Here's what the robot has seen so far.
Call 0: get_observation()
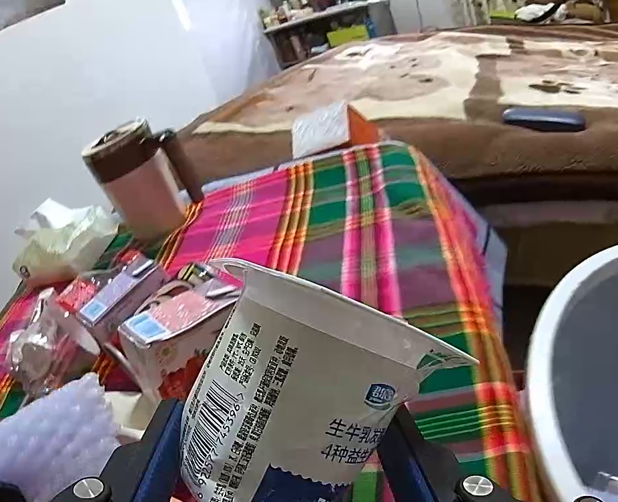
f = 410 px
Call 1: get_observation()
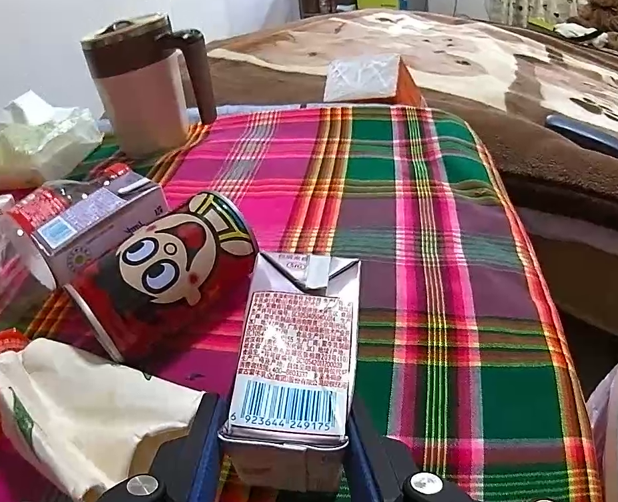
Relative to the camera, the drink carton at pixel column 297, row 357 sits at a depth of 114 mm.
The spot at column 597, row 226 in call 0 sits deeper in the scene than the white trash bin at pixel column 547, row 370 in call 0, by 292 mm.
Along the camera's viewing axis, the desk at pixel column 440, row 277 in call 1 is 207 mm out.
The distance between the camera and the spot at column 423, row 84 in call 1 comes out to 684 mm.
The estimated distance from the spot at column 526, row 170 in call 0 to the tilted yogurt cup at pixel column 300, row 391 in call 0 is 523 mm.
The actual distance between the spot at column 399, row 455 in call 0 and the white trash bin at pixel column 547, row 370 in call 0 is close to 131 mm.
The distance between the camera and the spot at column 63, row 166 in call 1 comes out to 367 mm.
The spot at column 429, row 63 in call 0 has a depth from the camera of 1088 mm.
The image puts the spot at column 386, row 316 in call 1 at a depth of 190 mm.
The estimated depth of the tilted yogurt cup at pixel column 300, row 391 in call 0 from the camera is 82 mm.
